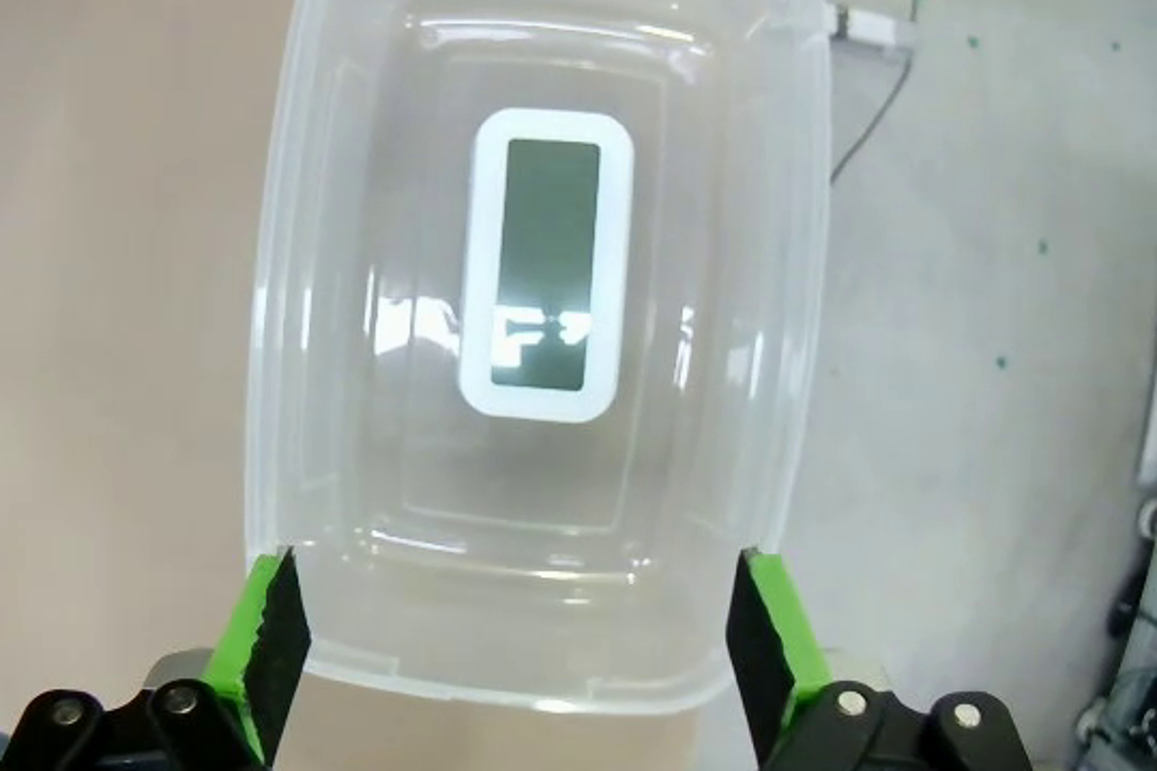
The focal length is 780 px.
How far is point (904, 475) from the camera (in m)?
1.263
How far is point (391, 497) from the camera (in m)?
0.399
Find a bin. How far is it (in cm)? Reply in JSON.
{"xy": [763, 245], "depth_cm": 32.5}
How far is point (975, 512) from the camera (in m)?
1.259
